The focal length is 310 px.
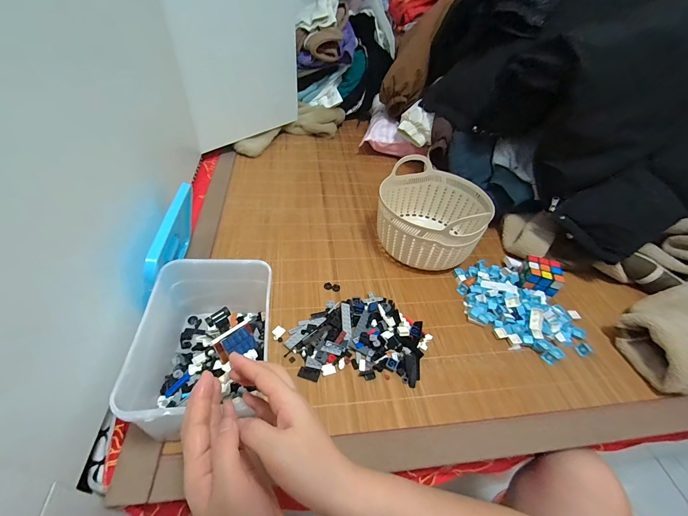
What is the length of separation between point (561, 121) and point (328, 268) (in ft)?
1.749

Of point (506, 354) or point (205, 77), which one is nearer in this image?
point (506, 354)

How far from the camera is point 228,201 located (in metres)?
0.767

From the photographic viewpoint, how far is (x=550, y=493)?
42.7 cm

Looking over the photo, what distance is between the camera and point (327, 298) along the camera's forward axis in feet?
1.884

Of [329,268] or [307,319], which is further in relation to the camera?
[329,268]

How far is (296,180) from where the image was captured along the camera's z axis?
85.4 centimetres

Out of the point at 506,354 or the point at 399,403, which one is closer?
the point at 399,403

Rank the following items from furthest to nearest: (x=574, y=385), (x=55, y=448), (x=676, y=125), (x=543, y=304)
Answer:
(x=676, y=125), (x=543, y=304), (x=574, y=385), (x=55, y=448)

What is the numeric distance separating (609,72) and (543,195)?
24.4 cm

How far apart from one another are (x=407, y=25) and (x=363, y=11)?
17.5 cm

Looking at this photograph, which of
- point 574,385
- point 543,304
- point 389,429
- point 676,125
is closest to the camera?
point 389,429

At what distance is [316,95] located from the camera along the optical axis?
105.8 cm

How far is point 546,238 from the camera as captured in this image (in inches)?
26.84

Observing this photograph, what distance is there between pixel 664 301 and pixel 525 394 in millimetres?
368

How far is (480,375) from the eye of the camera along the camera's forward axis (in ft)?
1.619

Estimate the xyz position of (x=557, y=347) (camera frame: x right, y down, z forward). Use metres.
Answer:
(0.366, 0.153, 0.531)

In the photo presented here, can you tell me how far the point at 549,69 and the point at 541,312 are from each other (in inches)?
17.28

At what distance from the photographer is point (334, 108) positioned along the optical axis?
3.468 feet

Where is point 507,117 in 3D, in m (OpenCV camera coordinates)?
(0.357, -0.306, 0.677)

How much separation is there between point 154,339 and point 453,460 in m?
0.427

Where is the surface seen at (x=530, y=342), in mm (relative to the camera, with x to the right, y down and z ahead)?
(318, 144, 530)

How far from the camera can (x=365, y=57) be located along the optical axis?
1062mm
